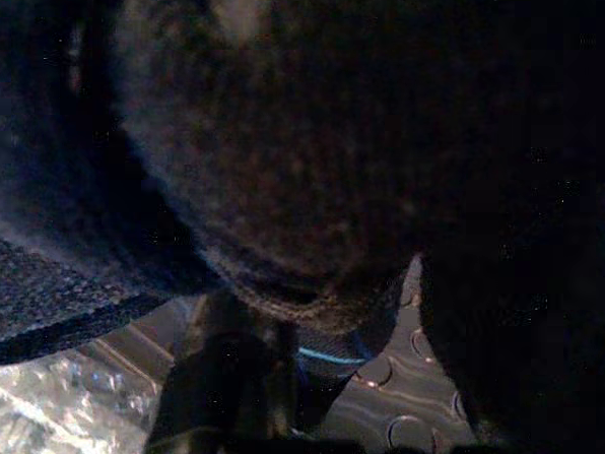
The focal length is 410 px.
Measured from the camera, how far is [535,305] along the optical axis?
55 millimetres

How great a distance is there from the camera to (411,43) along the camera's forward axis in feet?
0.138

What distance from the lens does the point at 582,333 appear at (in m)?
0.050

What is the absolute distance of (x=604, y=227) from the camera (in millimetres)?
44

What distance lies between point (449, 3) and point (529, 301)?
3.9 centimetres

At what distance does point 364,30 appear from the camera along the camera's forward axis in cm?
4.2

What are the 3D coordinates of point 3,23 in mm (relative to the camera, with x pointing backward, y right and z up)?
(-45, -33, 22)

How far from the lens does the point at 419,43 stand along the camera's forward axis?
0.042 m

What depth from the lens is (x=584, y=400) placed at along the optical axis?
1.97 inches

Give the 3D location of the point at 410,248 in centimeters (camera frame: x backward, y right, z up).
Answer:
(-5.4, 1.4, -0.3)

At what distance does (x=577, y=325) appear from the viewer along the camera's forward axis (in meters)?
0.051

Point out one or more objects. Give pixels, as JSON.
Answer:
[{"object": "drum", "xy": [385, 391]}, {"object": "dark garment", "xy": [282, 167]}]
